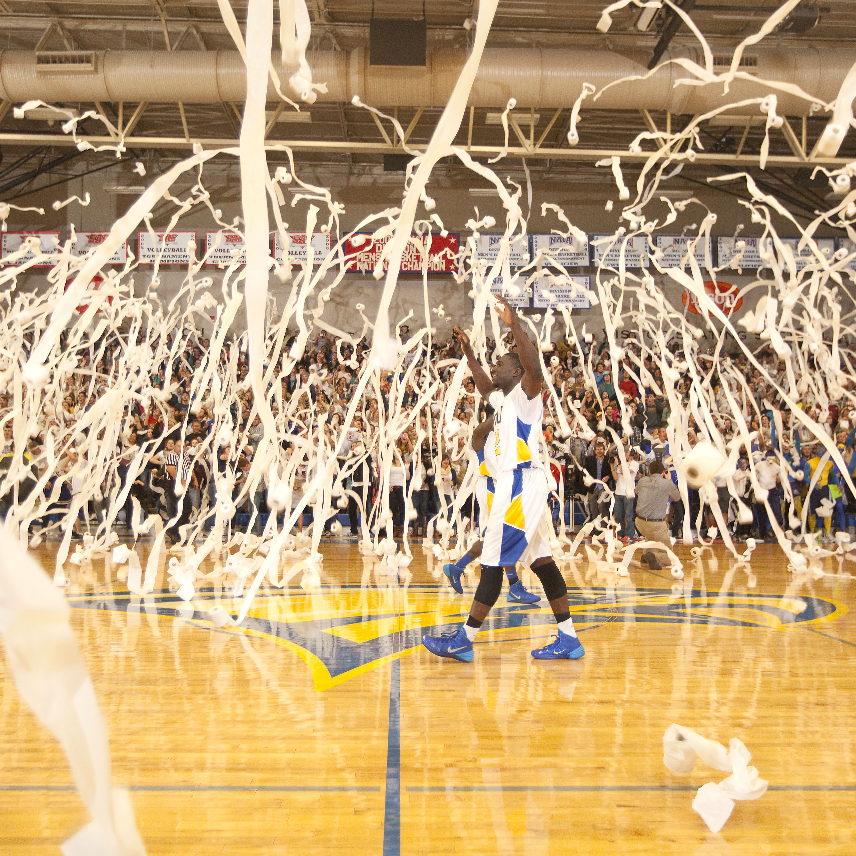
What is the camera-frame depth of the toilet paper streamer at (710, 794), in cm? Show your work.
Edges: (670, 724), (728, 816)
Real size across the view ≈ 29.1 cm
Size in the image = √((728 - 670)² + (816 - 724)²) = 109 px
Focal length ≈ 800 px
Depth = focal length · real size / size in the image = 800 · 29.1 / 109 = 213.6 cm
